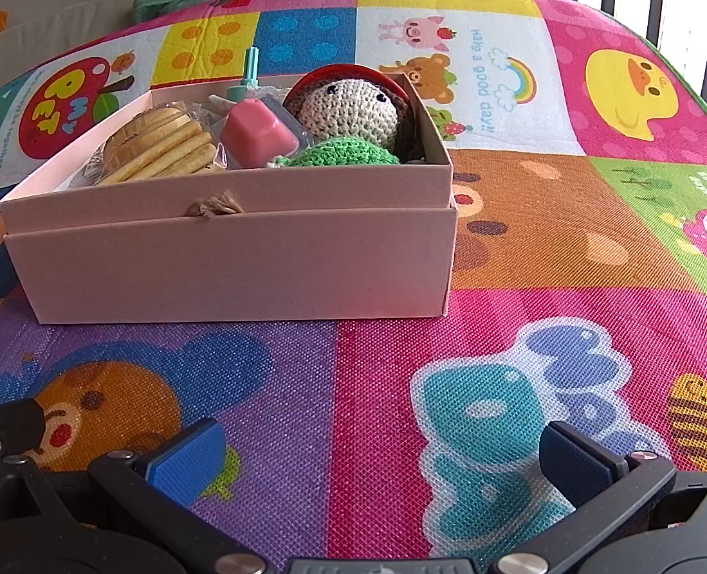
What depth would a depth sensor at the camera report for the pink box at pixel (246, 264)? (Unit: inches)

7.2 in.

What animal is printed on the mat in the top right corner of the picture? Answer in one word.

Duck

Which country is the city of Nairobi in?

Kenya

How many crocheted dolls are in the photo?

There is one crocheted doll.

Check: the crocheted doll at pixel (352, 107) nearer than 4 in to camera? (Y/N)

N.

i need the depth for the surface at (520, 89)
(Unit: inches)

15.6 in.

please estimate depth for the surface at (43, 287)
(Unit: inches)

7.4 in.

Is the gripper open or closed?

The gripper is open.

